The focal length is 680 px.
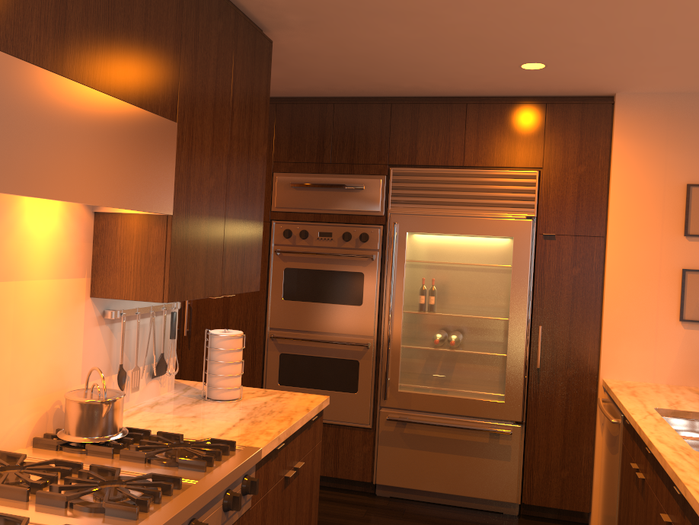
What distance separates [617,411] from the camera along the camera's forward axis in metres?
3.50

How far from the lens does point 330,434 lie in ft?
14.5

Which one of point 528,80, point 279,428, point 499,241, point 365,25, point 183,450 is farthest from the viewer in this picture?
point 499,241

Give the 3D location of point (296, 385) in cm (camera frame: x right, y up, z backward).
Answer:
(-35, -81, -447)

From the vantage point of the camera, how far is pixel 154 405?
9.01ft

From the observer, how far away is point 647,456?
280 cm

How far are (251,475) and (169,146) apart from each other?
1124 millimetres

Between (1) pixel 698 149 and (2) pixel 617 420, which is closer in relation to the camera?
(2) pixel 617 420

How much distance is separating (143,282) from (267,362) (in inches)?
88.6

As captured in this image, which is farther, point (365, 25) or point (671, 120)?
point (671, 120)

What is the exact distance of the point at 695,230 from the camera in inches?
152

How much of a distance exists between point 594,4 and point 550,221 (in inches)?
66.2

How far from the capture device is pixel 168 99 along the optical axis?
225 centimetres

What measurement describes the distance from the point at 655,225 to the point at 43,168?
340cm

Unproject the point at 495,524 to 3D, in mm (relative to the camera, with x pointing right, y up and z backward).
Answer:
(870, -1563, -4065)

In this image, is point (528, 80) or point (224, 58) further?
point (528, 80)

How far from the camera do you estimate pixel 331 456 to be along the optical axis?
4424 mm

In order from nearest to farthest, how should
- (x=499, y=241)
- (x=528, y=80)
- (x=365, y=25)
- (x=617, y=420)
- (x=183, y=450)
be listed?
1. (x=183, y=450)
2. (x=365, y=25)
3. (x=617, y=420)
4. (x=528, y=80)
5. (x=499, y=241)

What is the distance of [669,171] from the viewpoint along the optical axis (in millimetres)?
3910

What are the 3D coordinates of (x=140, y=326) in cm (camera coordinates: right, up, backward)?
(-85, -26, -274)

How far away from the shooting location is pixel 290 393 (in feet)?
10.2

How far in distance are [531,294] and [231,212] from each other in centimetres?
210

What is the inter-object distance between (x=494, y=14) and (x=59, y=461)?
7.56 ft
